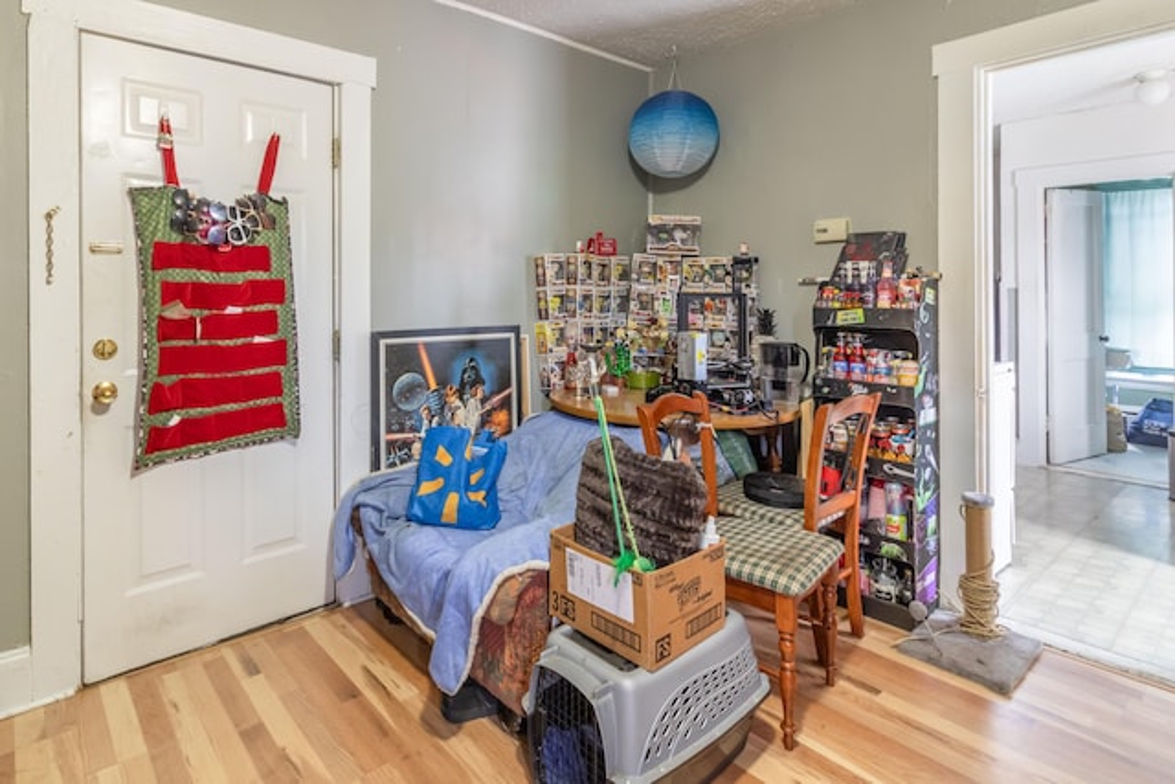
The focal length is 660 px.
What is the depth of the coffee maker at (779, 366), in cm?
288.1
